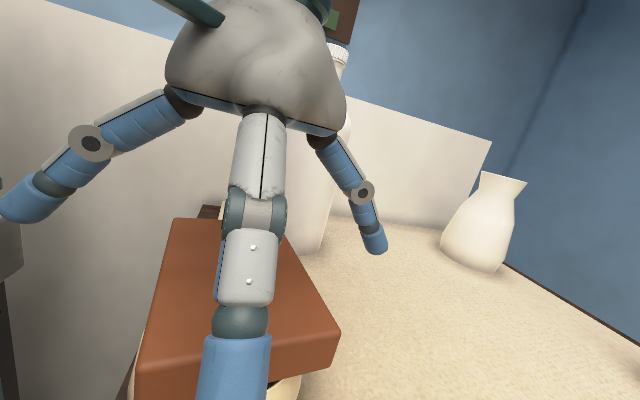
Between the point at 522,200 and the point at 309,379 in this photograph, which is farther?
the point at 522,200

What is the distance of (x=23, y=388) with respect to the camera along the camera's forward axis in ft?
1.925

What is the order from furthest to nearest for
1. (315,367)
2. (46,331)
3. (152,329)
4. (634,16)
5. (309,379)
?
(634,16) → (46,331) → (309,379) → (315,367) → (152,329)

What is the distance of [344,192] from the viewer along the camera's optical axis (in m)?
0.207

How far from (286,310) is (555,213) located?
2.713 m

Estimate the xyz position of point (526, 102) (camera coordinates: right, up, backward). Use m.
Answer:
(1.879, 0.887, -2.246)

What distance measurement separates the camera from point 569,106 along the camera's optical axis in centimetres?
205.6

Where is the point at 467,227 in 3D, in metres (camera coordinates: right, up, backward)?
(0.325, -0.061, -0.543)

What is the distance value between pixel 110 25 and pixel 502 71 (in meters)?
2.628

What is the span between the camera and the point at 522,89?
86.08 inches

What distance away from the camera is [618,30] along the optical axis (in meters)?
1.843

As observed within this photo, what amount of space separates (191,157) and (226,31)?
0.459m

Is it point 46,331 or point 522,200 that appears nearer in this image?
point 46,331

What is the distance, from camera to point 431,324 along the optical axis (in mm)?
331

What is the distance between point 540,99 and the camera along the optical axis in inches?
89.27

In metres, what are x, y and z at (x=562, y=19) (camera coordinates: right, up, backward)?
(2.022, 1.505, -2.058)

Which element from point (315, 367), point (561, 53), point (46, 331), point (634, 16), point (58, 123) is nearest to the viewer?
point (315, 367)

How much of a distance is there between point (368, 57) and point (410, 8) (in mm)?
428

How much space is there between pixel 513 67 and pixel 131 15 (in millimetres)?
2763

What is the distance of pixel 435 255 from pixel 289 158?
413 mm

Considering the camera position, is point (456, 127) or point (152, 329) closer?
point (152, 329)

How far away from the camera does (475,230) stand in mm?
532

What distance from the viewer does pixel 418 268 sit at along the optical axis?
1.579ft
